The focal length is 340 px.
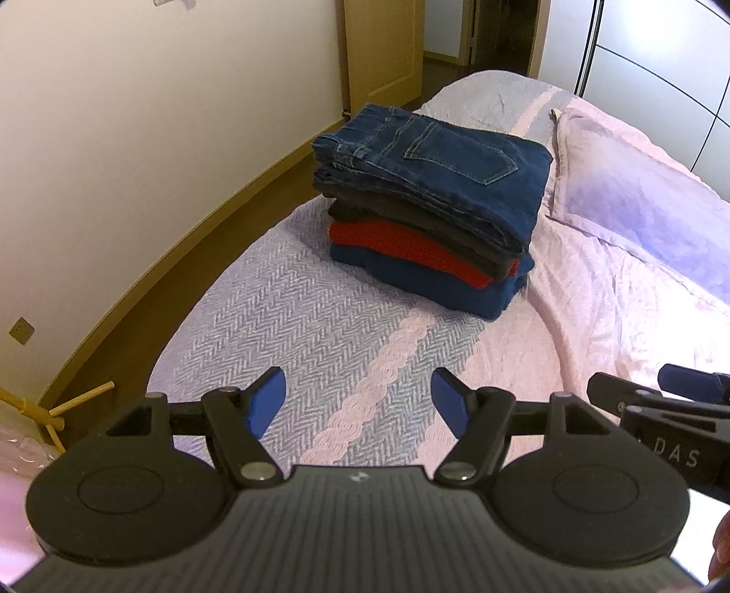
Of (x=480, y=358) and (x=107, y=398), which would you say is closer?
(x=480, y=358)

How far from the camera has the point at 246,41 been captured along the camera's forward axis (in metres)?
1.018

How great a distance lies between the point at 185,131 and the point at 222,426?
1.353 metres

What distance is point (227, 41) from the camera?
95.5 cm

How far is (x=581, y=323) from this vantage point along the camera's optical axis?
48.8 centimetres

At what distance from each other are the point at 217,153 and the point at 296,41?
0.640 metres

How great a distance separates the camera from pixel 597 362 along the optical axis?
450 millimetres

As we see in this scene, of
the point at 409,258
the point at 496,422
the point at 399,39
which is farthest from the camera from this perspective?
the point at 399,39

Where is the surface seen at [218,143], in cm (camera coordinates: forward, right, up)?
(122.7, -60.6, 64.8)

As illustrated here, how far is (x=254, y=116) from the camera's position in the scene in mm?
1300

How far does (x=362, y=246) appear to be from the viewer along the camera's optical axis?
0.500 meters

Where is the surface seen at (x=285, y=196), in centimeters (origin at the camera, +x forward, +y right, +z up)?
(155.2, -37.2, 48.3)

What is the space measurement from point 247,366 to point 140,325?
3.606 ft

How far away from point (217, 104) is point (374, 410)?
1303 mm

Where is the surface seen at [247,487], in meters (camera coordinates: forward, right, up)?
(0.057, -0.023, -0.038)

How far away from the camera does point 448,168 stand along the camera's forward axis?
0.382 metres

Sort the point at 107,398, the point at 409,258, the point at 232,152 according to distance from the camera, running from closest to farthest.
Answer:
the point at 409,258
the point at 107,398
the point at 232,152

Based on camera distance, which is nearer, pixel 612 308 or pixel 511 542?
pixel 511 542

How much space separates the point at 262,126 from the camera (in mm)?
1372

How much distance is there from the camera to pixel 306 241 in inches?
20.85

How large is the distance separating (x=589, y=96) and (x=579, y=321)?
1.872 metres

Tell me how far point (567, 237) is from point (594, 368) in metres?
0.260

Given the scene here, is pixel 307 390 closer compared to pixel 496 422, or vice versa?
pixel 496 422
